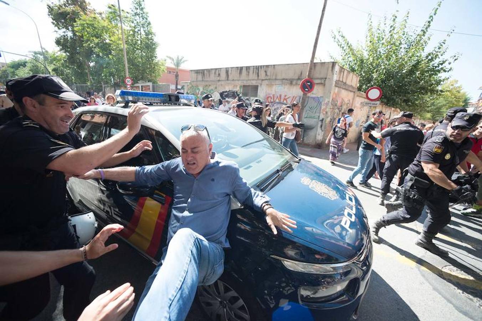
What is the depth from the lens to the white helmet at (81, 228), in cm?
173.7
